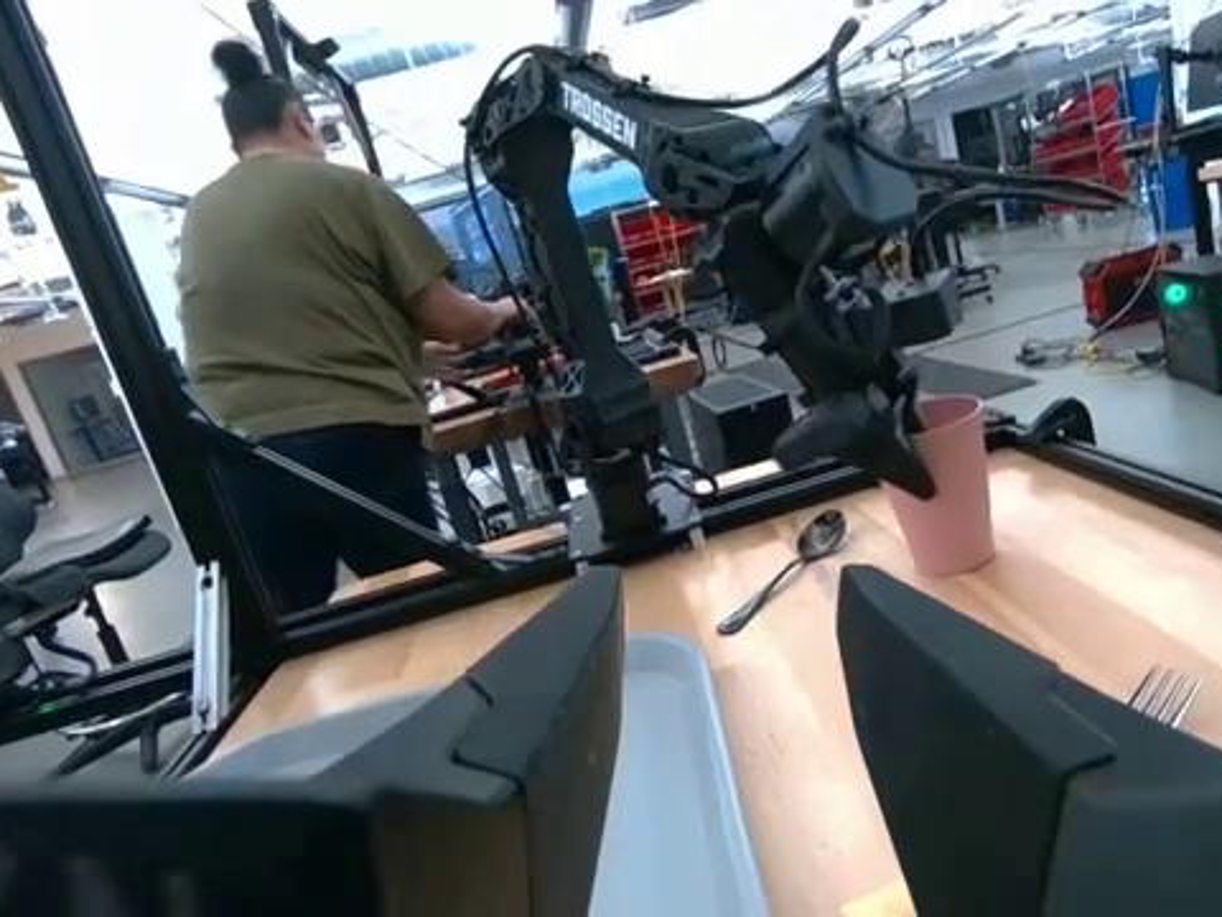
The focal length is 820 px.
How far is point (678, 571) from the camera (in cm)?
71.3
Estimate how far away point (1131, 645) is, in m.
0.433
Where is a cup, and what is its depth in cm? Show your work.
Pixel: (943, 523)
Edge pixels: (930, 398), (943, 576)
Apparent size = √((943 - 930)² + (576 - 398)²) = 178 px
True size ≈ 12.5 cm
Distance = focal length × true size / apparent size = 820 × 12.5 / 178 = 57.6 cm
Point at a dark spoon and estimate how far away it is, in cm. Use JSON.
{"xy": [818, 538], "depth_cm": 68.7}
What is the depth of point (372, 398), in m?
1.406
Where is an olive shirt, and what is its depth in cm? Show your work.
Pixel: (316, 255)
Edge pixels: (313, 161), (313, 426)
Apparent size = 426 - 161 = 265 px
True size ≈ 44.9 cm
Distance = focal length × true size / apparent size = 820 × 44.9 / 265 = 138.9 cm
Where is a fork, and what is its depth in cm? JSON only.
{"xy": [1154, 691], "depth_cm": 39.2}
